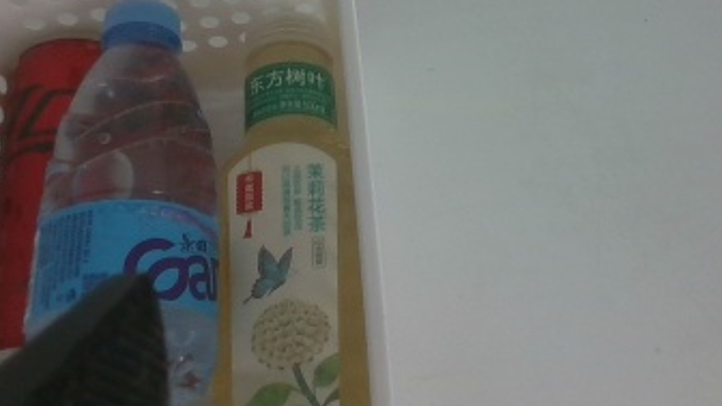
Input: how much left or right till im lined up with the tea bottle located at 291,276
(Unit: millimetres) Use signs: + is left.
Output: +56
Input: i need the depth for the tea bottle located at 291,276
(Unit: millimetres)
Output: 348
